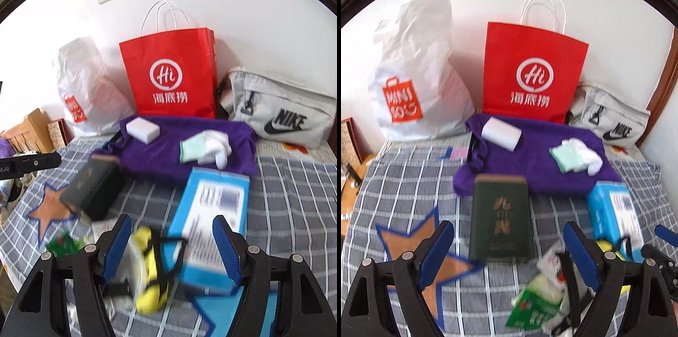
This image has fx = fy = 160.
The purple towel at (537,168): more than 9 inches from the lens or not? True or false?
True
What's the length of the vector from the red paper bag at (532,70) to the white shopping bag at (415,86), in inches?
About 9.5 inches
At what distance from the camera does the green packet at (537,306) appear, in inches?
About 5.4 inches
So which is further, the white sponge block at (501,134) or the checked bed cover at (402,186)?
The white sponge block
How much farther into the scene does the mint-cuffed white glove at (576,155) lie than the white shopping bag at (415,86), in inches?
About 5.0 inches
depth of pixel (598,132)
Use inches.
About 16.7 inches
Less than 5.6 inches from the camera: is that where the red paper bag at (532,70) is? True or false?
False
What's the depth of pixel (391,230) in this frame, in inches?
About 7.9 inches
